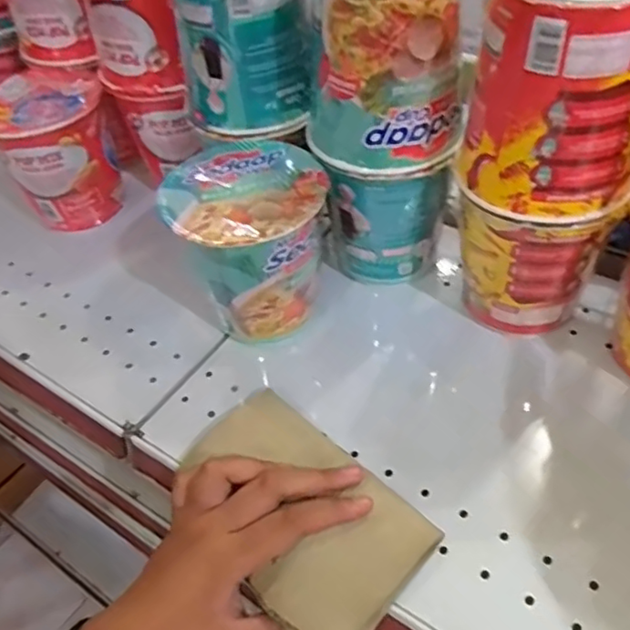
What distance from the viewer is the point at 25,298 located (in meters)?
0.50

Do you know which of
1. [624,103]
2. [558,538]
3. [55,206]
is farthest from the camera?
[55,206]

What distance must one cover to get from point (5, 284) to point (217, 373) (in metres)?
0.22

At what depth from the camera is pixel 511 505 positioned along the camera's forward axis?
1.116 ft

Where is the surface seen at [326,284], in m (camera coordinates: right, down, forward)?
(0.010, -0.023, 0.467)

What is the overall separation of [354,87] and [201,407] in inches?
8.95

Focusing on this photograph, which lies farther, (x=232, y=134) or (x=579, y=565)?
(x=232, y=134)

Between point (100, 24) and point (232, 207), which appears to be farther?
point (100, 24)

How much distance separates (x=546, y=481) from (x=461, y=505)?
0.05 metres

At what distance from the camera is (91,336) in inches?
18.26

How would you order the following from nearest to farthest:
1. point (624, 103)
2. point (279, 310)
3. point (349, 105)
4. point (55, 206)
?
point (624, 103), point (349, 105), point (279, 310), point (55, 206)

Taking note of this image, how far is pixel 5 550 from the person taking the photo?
1418mm

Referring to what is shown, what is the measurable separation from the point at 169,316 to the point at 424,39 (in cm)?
26.6

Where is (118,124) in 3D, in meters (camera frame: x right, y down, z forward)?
(-0.184, -0.178, 0.574)

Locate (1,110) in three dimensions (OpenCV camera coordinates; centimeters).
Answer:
(-25.4, -16.5, 50.0)

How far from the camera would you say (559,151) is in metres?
0.31

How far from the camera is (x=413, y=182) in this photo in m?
0.39

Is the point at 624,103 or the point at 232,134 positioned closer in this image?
the point at 624,103

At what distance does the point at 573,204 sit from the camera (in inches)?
12.92

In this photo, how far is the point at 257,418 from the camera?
15.32 inches

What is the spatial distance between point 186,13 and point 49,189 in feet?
0.65

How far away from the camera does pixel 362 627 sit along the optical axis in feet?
1.01

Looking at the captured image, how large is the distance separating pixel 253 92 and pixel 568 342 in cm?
27.5
